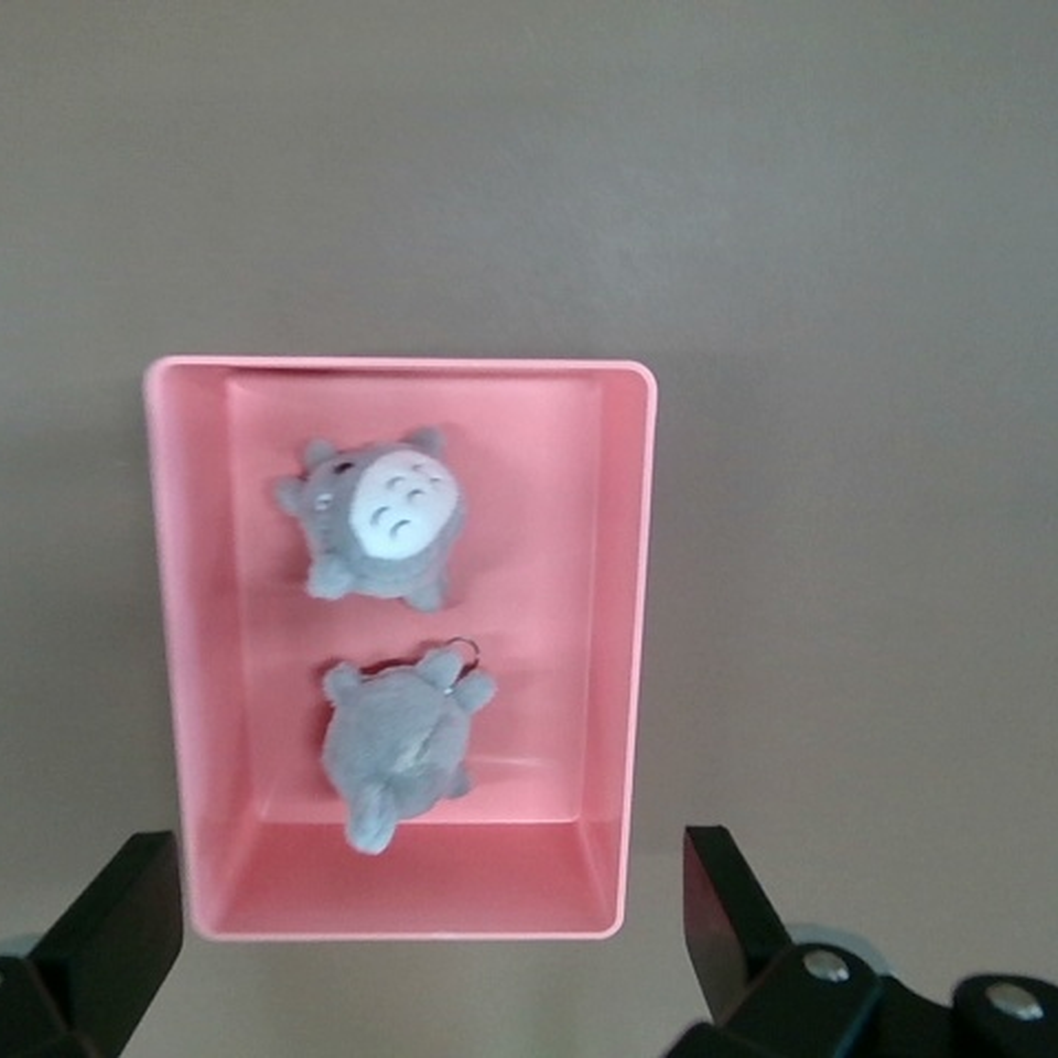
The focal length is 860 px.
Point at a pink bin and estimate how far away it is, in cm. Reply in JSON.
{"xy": [514, 860], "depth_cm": 53.8}
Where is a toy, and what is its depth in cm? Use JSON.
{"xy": [378, 508], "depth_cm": 44.3}
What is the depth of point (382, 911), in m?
0.495
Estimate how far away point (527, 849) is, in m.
0.548
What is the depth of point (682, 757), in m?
0.562
